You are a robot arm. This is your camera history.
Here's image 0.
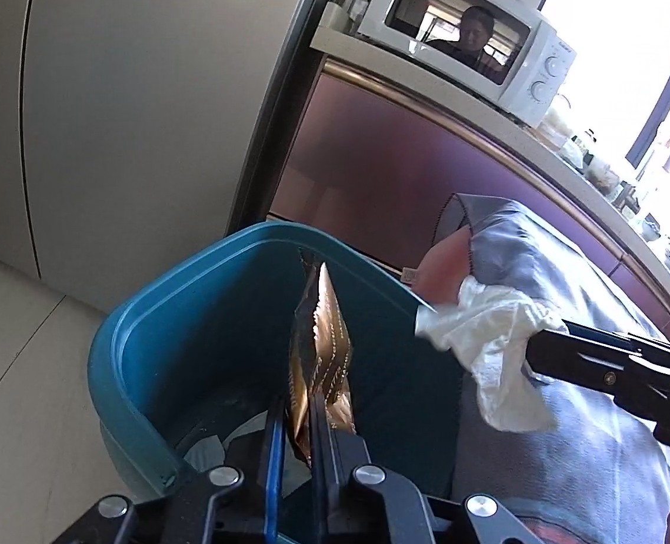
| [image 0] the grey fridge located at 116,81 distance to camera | 45.3 centimetres |
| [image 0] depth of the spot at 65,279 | 74.6 centimetres |
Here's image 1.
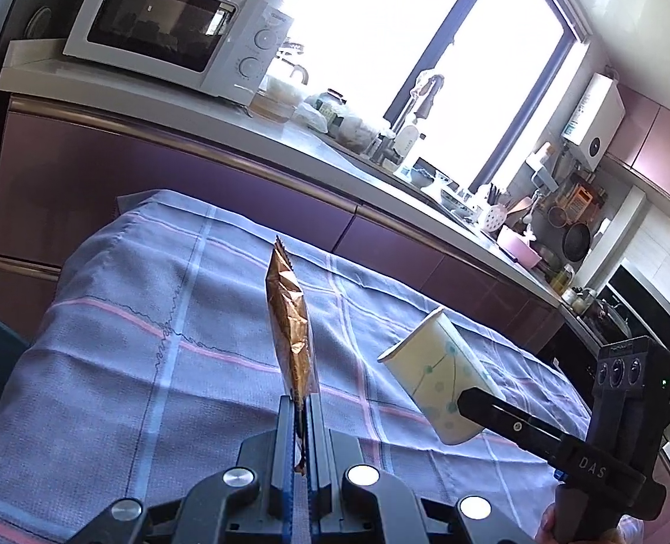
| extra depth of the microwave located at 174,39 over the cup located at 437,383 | 38.1 centimetres |
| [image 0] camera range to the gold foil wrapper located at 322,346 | 12.5 centimetres |
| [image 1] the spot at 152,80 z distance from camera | 62.4 centimetres |
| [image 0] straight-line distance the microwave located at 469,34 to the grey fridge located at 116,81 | 67.2 centimetres |
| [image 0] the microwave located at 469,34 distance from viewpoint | 60.1 centimetres |
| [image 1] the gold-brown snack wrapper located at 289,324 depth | 13.8 centimetres |
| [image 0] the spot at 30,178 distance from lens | 56.9 centimetres |
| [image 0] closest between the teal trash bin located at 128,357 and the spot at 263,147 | The teal trash bin located at 128,357 |
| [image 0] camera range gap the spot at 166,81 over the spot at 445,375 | 21.3 centimetres |
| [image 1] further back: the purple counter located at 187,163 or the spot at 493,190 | The spot at 493,190 |
